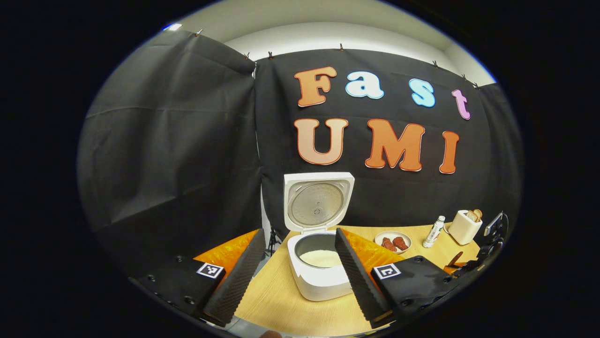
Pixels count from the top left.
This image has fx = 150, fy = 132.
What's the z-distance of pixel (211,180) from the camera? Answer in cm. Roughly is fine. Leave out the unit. 61
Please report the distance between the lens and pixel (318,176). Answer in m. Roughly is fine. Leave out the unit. 0.38
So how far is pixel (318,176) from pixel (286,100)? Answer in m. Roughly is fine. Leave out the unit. 0.66
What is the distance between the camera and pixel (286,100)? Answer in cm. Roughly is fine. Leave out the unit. 80
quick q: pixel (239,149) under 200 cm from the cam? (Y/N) Y
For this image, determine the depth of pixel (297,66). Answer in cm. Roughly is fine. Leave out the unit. 72
